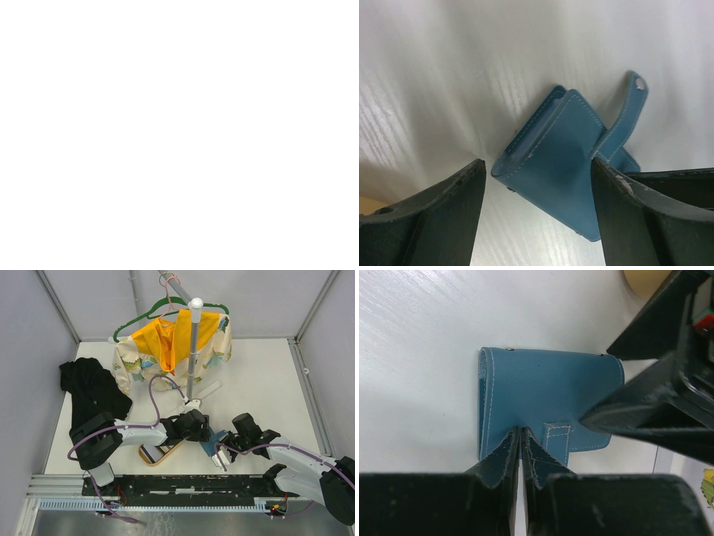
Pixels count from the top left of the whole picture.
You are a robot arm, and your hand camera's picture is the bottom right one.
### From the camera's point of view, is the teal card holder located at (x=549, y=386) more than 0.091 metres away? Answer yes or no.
yes

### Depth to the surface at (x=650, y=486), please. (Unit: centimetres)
The depth is 3.3 centimetres.

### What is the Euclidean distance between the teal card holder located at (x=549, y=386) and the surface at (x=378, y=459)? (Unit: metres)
About 0.104 metres.

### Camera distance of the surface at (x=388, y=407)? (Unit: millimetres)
That's 120 millimetres.

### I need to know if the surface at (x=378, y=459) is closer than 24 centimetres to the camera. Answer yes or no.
yes

